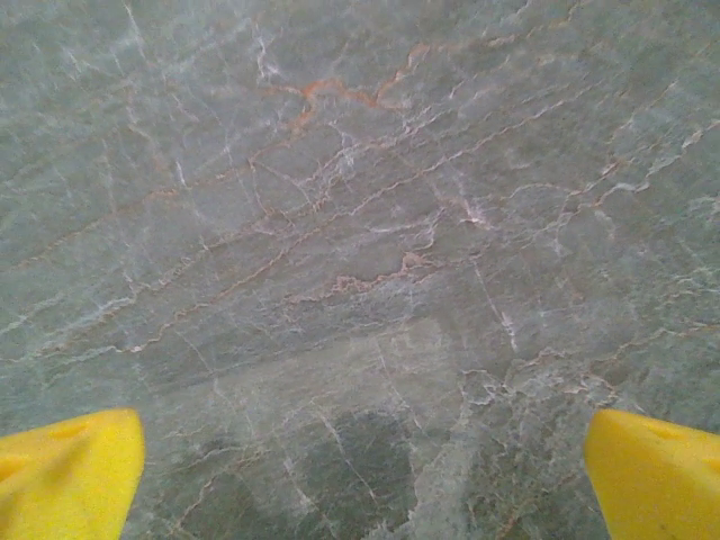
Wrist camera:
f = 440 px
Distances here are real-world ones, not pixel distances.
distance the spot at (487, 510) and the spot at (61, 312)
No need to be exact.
The distance from the spot at (487, 510) to the spot at (61, 312) is 141mm.

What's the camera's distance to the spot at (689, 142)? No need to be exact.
From the viewpoint of this photo, the spot at (689, 142) is 168mm away.

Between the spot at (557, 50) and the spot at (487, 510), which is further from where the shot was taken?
When the spot at (487, 510) and the spot at (557, 50) are compared by camera distance, the farther is the spot at (557, 50).

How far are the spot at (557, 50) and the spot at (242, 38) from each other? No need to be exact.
Measured point to point, the spot at (557, 50) and the spot at (242, 38) are 134mm apart.

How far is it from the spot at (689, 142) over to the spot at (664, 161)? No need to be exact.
Straight-line distance, the spot at (689, 142) to the spot at (664, 161): 15mm.

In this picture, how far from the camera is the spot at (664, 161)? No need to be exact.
Relative to the camera, the spot at (664, 161) sits at a depth of 164mm.

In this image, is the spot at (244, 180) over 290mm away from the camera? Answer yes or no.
no

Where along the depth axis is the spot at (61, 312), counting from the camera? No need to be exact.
The estimated depth of the spot at (61, 312) from the camera is 138mm.

